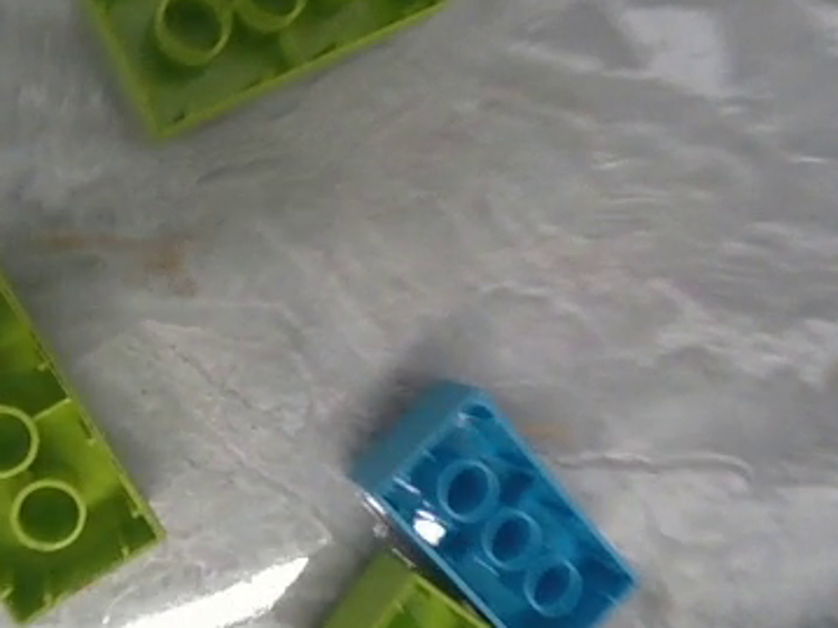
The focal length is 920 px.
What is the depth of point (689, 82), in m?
0.222
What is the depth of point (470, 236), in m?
0.210
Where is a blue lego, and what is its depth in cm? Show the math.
Pixel: (451, 475)
Edges: (401, 421), (601, 621)
Size in the image = √((601 - 401)² + (621 - 421)²) = 283 px
Real size ≈ 6.5 cm
Distance from the camera = focal length · real size / size in the image = 920 · 6.5 / 283 = 21.1 cm
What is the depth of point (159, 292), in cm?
18.9
